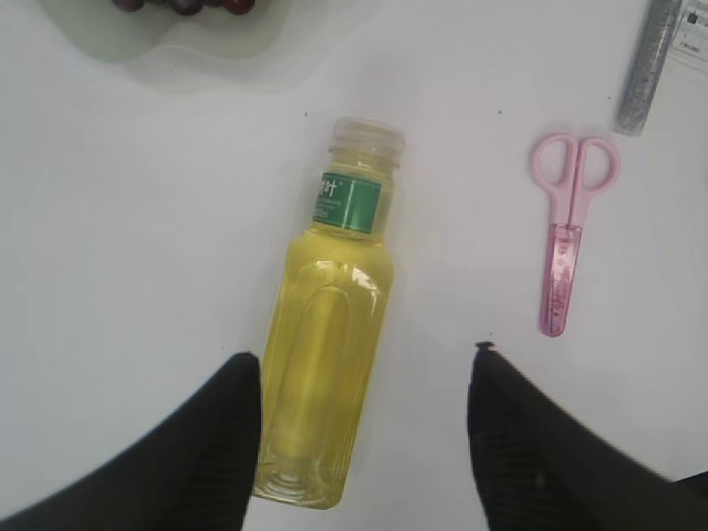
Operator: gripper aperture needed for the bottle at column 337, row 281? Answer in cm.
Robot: 5.6cm, roughly.
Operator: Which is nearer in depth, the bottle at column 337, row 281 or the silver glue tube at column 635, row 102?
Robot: That would be the bottle.
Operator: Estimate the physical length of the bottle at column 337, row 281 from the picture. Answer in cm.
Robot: 20.4cm.
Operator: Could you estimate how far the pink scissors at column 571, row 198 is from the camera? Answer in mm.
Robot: Its depth is about 333mm.
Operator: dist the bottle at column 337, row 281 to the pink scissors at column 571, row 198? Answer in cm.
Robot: Best guess: 15.8cm.
